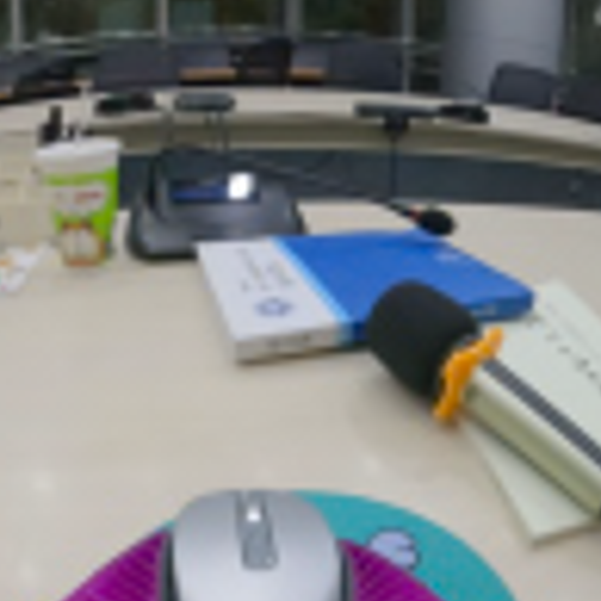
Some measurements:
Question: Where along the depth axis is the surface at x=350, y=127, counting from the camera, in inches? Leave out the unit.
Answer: 68.6

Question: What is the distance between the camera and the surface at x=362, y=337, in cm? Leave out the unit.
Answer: 44.3

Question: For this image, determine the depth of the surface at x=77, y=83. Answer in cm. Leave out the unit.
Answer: 262.7

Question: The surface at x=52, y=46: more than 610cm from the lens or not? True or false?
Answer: false

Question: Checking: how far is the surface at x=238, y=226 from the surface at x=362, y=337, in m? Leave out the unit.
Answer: 0.242

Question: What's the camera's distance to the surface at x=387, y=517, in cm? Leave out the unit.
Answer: 28.5

